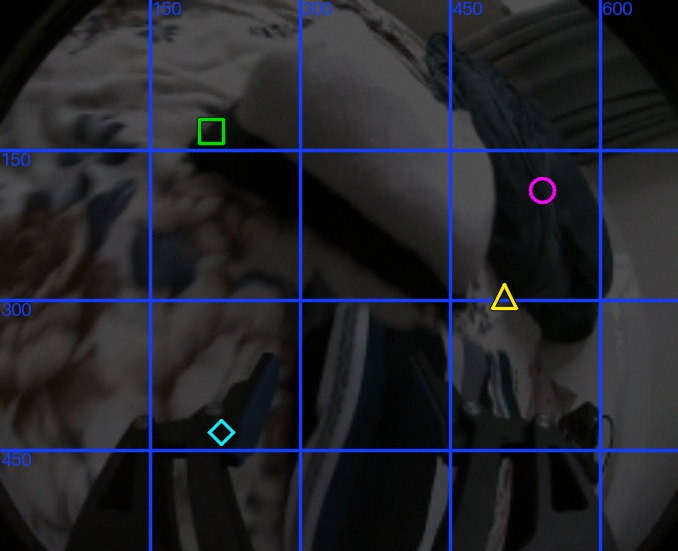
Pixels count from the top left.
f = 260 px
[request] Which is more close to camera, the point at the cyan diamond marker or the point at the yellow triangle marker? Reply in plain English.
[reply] Comparing the point at the cyan diamond marker and the point at the yellow triangle marker, the smaller distance from the camera belongs to the point at the cyan diamond marker.
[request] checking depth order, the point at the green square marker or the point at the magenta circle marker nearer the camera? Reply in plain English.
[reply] Of the point at the green square marker and the point at the magenta circle marker, nearest the camera position is the point at the green square marker.
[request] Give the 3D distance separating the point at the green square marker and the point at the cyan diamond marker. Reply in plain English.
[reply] A string stretched from the point at the green square marker to the point at the cyan diamond marker would measure 16.4 centimeters.
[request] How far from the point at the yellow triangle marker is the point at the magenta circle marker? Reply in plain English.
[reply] Between the point at the magenta circle marker and the point at the yellow triangle marker, the distance is 20.5 centimeters.
